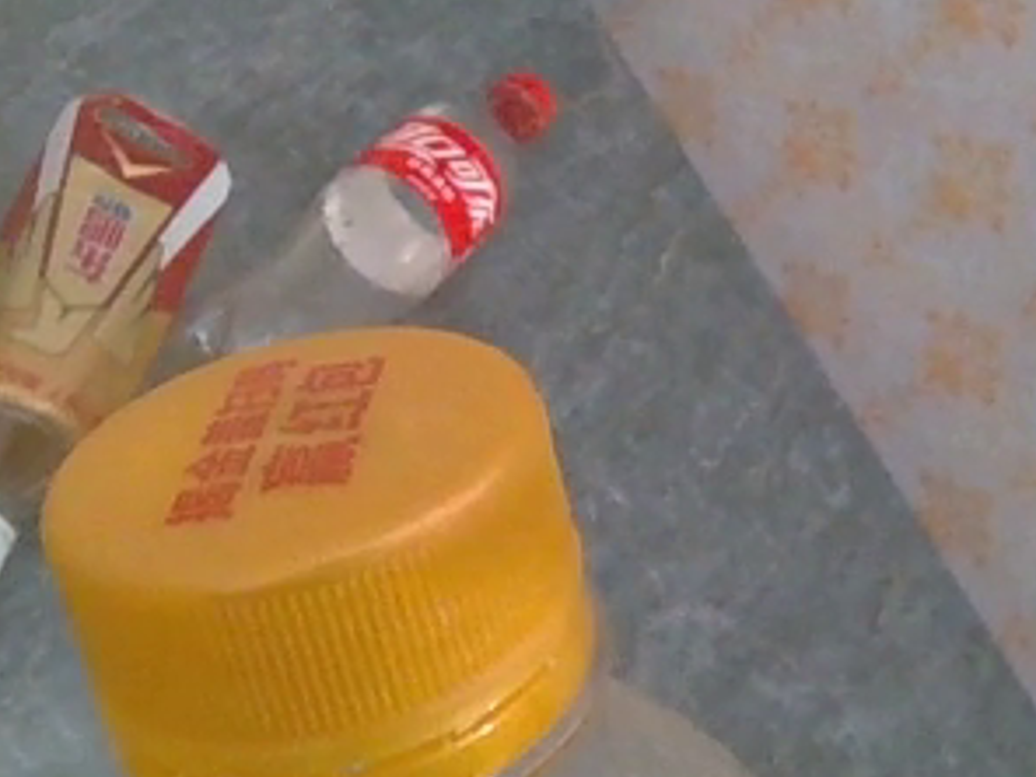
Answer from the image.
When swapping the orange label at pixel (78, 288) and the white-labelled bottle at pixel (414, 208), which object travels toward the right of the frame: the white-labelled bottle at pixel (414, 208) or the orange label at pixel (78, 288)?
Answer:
the orange label
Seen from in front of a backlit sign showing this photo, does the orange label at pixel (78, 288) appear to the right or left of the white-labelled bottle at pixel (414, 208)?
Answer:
left
